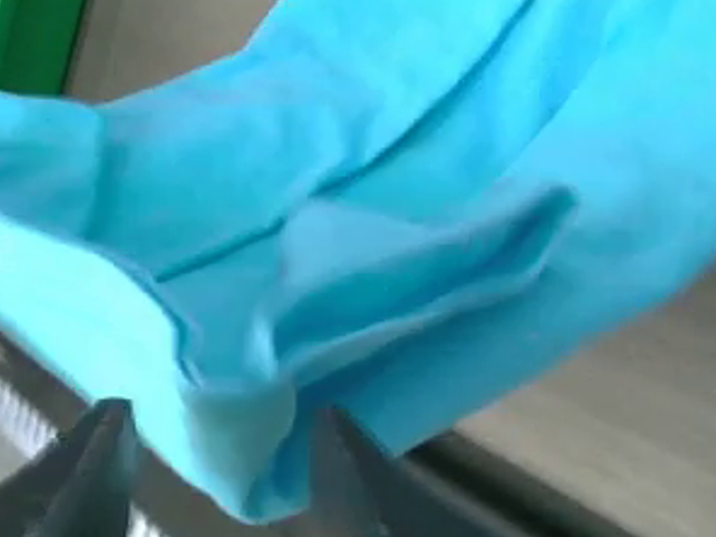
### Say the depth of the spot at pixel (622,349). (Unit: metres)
Roughly 0.323 metres.

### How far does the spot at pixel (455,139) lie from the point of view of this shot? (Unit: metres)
Roughly 0.349 metres.

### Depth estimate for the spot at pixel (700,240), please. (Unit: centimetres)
Roughly 27.1 centimetres.

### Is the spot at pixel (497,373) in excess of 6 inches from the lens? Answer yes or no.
Yes.

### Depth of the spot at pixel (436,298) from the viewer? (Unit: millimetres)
Roughly 234 millimetres.

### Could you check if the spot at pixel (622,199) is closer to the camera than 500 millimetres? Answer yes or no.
Yes.

